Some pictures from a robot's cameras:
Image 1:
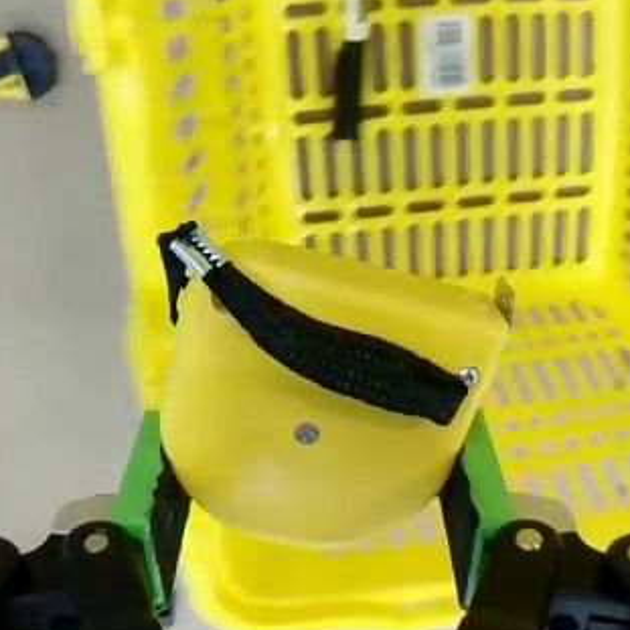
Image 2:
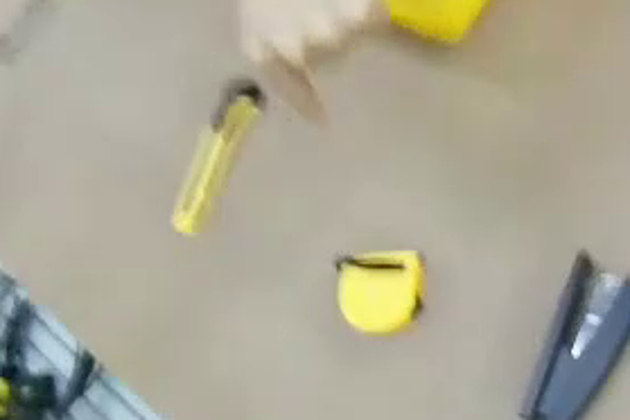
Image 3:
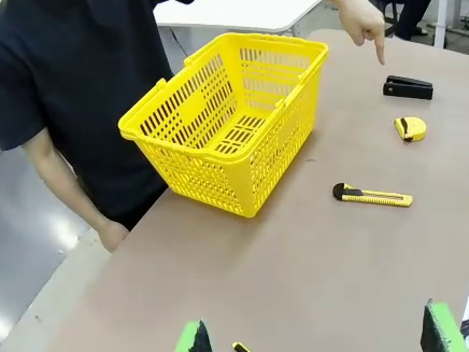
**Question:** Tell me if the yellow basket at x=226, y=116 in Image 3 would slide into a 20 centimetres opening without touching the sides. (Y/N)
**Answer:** N

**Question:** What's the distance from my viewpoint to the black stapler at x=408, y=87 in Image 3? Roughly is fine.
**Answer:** I'd estimate 87 centimetres.

